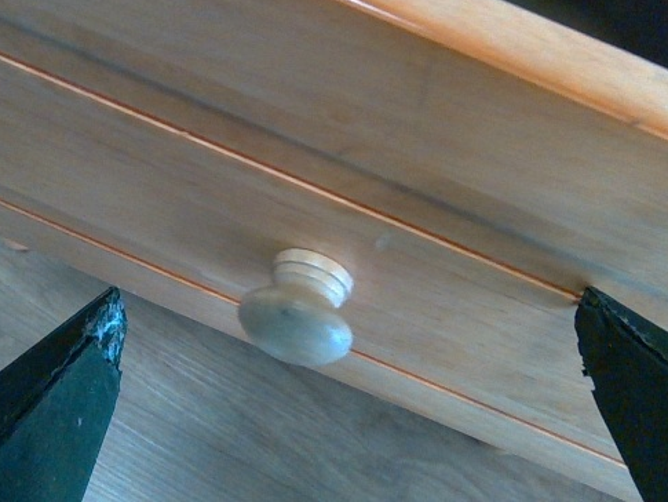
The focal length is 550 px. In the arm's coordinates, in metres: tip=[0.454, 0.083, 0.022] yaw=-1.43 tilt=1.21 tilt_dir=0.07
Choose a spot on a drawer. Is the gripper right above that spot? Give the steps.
Drawer: at (310, 116)
Where the gripper would land: (340, 300)
Gap right in the image ≈ -0.014 m
Gap up in the image ≈ 0.008 m
Image right, in the arm's axes = (cos(yaw), sin(yaw)) = (cos(-1.43), sin(-1.43)) = (0.140, -0.990)
Image up, in the arm's axes = (-sin(yaw), cos(yaw)) = (0.990, 0.140)
Move = gap right · image right + gap up · image up = -0.014 · (0.140, -0.990) + 0.008 · (0.990, 0.140) = (0.006, 0.015) m
Goal = tip + move = (0.454, 0.083) + (0.006, 0.015) = (0.460, 0.098) m
Length of the move = √(0.006² + 0.015²) = 0.016 m
Lined up (within 0.02 m)? 0.016 < 0.02, so yes
